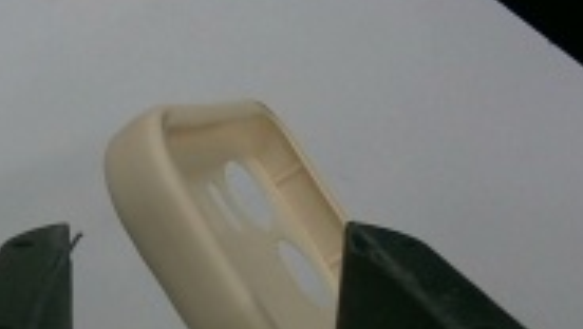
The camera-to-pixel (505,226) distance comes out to 357 millimetres.
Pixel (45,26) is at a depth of 322 millimetres.
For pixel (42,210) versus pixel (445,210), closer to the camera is pixel (42,210).
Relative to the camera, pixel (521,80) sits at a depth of 442 millimetres.
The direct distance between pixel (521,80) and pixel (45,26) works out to 276 millimetres.
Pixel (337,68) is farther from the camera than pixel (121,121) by 83 millimetres.
